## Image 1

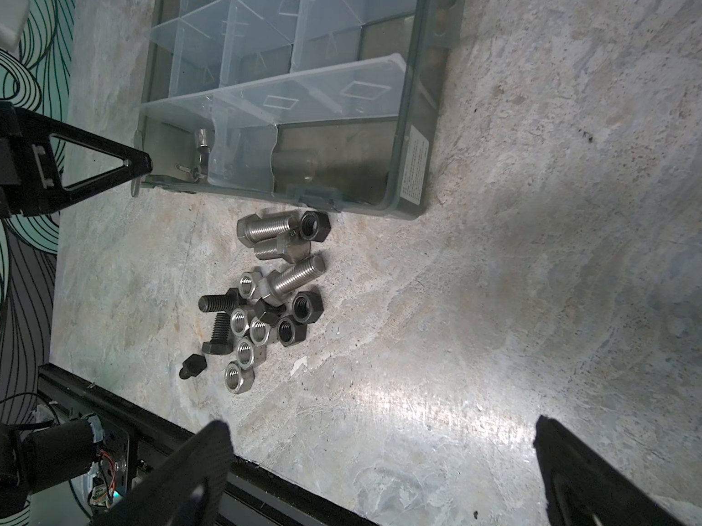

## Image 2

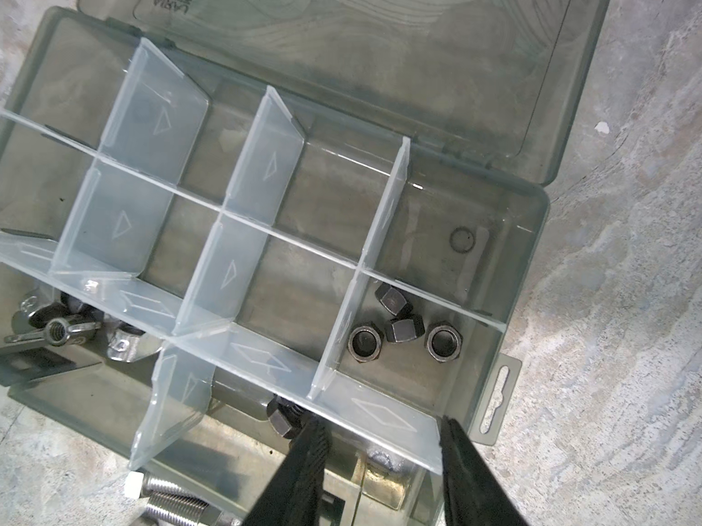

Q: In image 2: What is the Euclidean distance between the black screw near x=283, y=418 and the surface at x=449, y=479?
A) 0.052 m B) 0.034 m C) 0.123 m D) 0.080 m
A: C
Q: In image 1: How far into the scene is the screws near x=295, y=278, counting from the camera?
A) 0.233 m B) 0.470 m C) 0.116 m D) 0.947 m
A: A
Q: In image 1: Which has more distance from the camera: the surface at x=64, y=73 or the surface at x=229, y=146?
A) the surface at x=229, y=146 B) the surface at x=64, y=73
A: B
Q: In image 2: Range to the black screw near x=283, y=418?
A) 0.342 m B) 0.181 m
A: B
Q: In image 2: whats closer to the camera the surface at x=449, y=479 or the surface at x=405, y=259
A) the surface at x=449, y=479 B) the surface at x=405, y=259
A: A
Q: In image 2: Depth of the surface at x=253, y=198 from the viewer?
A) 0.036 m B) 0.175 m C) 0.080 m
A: B
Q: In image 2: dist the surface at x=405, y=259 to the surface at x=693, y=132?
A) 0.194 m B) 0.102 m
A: A
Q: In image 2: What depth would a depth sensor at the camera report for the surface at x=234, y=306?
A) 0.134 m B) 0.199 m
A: B
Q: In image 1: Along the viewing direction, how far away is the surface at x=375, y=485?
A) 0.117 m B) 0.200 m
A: B
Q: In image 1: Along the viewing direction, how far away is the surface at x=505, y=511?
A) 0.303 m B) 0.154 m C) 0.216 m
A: B
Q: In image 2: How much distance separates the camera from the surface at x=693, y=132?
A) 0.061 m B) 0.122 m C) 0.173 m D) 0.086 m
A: C
